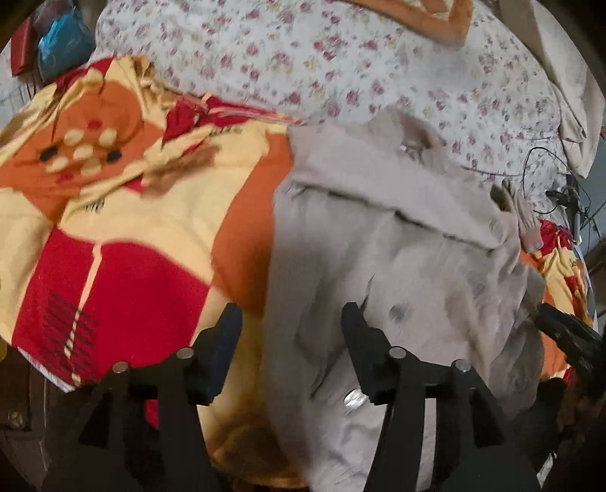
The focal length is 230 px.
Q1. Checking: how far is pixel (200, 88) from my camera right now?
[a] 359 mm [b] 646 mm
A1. a

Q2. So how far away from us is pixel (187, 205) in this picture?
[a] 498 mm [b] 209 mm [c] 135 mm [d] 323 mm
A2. b

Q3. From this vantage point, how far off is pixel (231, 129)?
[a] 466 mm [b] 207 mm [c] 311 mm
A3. c

